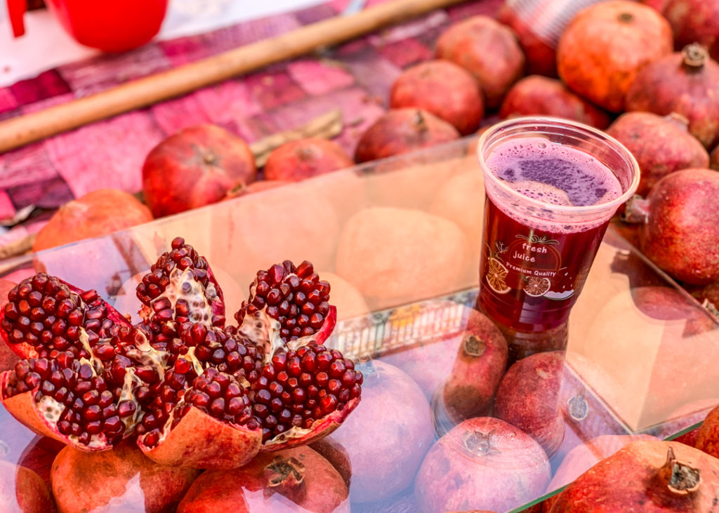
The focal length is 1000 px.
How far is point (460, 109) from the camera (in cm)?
89.5
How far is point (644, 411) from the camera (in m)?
0.576
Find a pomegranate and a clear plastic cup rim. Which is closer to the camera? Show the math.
Pomegranate: at (385, 433), depth ≈ 53.7 cm
Clear plastic cup rim: at (576, 127), depth ≈ 60.3 cm
Compare the depths: 53.7 < 60.3
Closer to the camera: pomegranate
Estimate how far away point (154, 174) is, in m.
0.787
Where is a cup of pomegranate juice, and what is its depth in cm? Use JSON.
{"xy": [544, 216], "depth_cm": 53.5}
